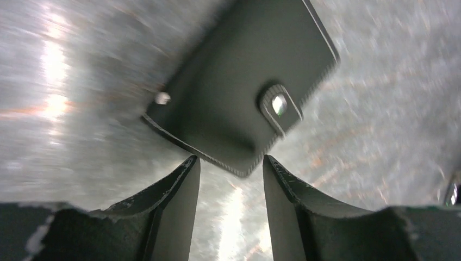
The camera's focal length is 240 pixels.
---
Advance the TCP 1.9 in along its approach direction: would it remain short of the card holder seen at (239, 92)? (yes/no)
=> No
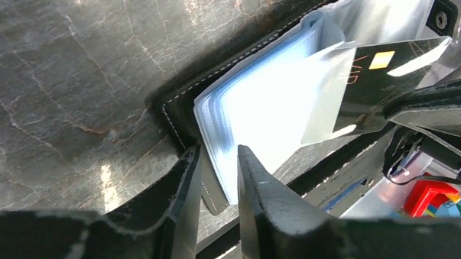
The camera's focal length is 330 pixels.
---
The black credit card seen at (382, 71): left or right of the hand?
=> Right
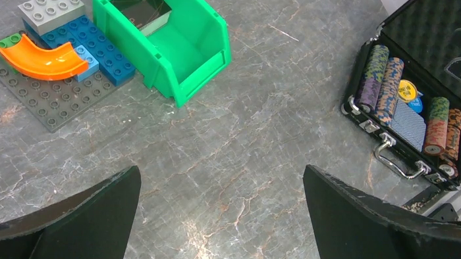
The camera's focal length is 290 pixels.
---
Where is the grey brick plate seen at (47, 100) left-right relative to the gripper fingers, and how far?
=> Left 8.2 in
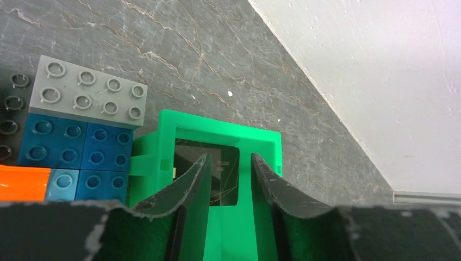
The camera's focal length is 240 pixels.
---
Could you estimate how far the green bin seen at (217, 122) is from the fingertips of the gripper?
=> 1.5 in
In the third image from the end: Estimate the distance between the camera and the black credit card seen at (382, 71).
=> 6.2 in
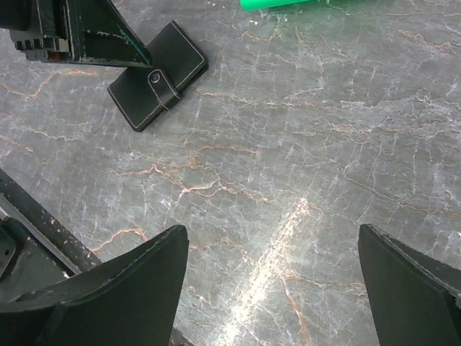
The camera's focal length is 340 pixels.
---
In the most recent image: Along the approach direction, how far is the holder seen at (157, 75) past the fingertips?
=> 9.0 in
